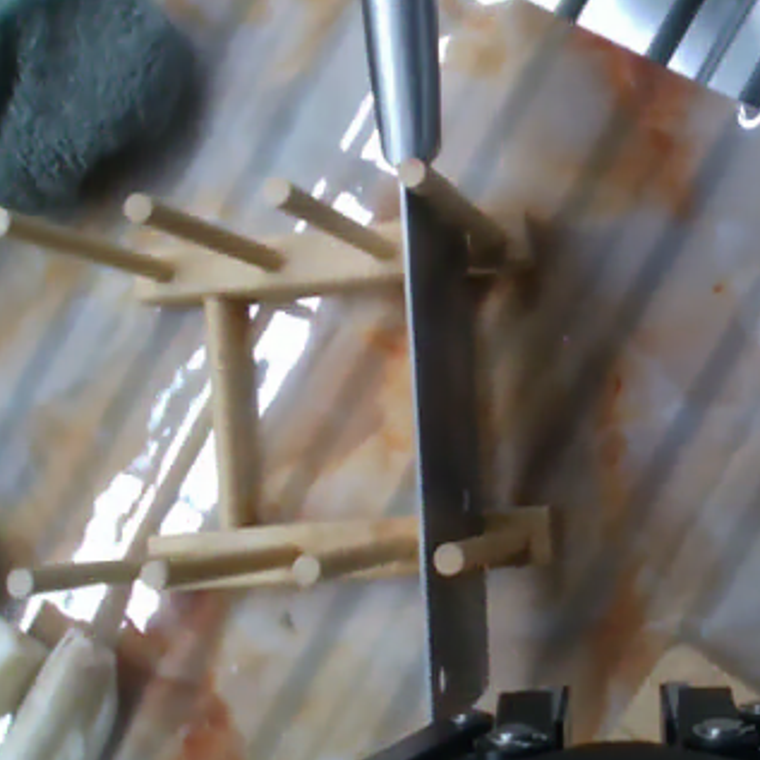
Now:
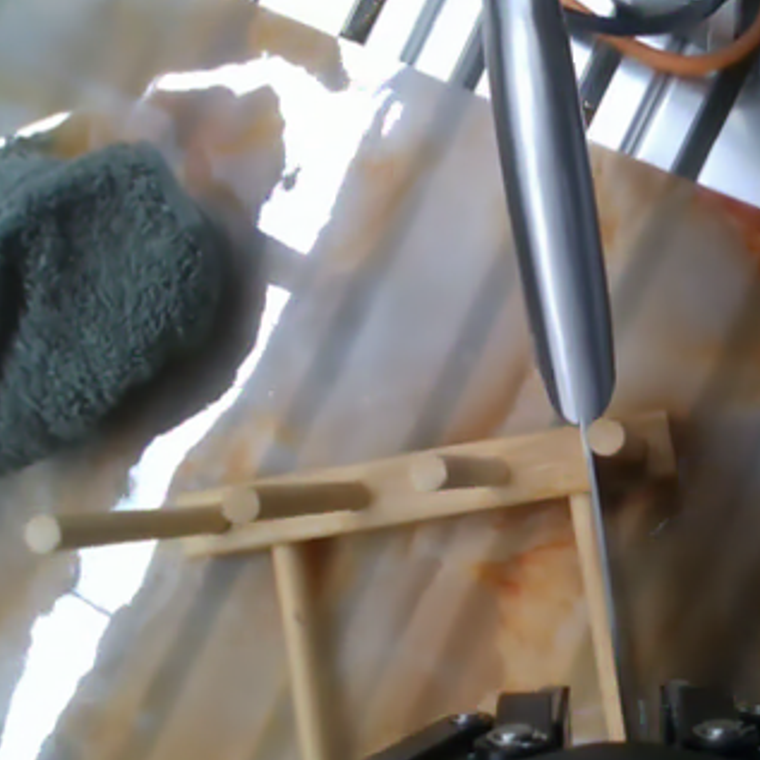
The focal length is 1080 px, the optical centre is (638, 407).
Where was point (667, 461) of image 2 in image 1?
[523, 249]
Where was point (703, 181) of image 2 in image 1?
[581, 22]
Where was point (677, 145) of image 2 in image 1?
out of view
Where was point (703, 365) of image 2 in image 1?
[566, 178]
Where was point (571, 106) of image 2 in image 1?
out of view
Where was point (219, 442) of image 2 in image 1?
hidden
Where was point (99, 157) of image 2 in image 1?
out of view
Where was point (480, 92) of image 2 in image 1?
out of view
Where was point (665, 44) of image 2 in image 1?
out of view
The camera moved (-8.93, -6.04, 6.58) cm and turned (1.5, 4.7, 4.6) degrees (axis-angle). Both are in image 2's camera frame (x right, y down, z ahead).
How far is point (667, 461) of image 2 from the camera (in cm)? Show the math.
In image 1: (523, 249)
Lens distortion: small
Without the rotation = (523, 249) rotated by (-1.5, -4.7, -4.6) degrees = (422, 289)
Shift in x = 422 − 667 = -245 px
Pixels from centre = 422 − 638 = -216 px
Depth = (focal length × move right − pixels from centre × move ahead) ÷ shift = (1080 × (-8.93) − (-216) × 6.58) ÷ (-245) = (-9644.4 − (-1421.28)) ÷ (-245) = -8223.12 ÷ (-245) = 33.6 cm
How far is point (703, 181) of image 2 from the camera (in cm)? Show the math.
In image 1: (581, 22)
Lens distortion: small
Without the rotation = (581, 22) rotated by (-1.5, -4.7, -4.6) degrees = (463, 60)
Shift in x = 463 − 703 = -240 px
Pixels from centre = 463 − 638 = -175 px
Depth = (focal length × move right − pixels from centre × move ahead) ÷ shift = (1080 × (-8.93) − (-175) × 6.58) ÷ (-240) = (-9644.4 − (-1151.5)) ÷ (-240) = -8492.9 ÷ (-240) = 35.4 cm
